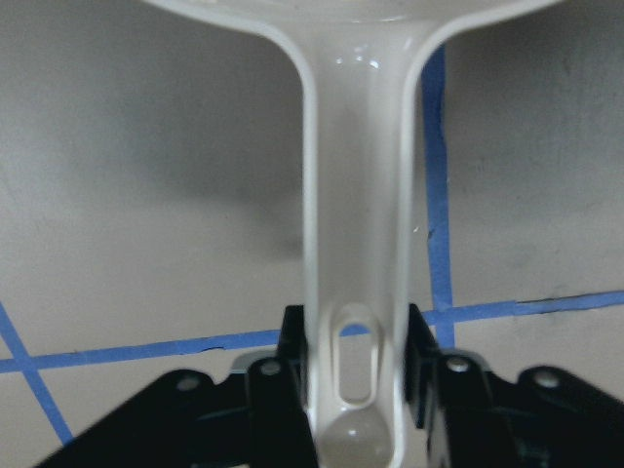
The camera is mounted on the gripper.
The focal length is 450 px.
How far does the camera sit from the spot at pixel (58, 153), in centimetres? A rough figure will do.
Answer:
~22 centimetres.
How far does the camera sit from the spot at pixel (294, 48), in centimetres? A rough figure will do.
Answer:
~15 centimetres.
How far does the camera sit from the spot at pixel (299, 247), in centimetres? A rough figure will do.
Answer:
~23 centimetres.
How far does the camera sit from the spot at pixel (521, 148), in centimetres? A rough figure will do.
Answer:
~20 centimetres.
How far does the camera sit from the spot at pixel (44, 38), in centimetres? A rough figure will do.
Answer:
~19 centimetres.
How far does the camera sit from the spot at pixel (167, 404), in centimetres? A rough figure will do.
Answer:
~10 centimetres.
